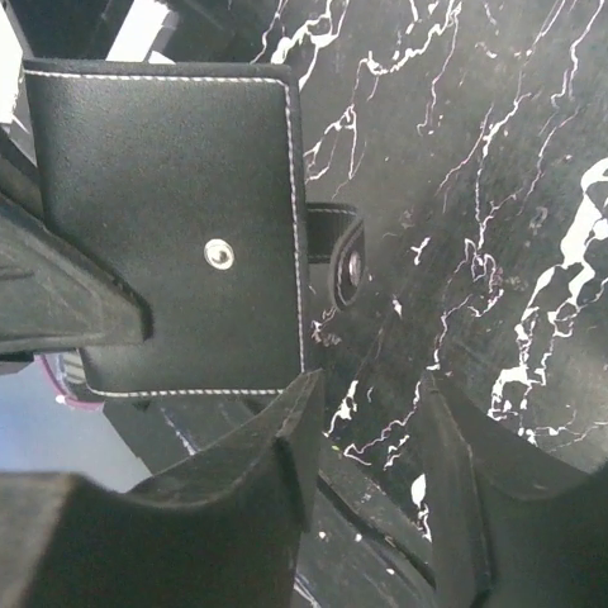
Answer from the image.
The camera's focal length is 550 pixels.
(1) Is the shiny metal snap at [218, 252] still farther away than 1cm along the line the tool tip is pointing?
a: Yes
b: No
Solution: a
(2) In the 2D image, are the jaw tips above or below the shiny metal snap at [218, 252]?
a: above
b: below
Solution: b
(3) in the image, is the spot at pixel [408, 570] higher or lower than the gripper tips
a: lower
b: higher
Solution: a
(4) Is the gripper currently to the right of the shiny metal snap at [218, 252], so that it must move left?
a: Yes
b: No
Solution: a
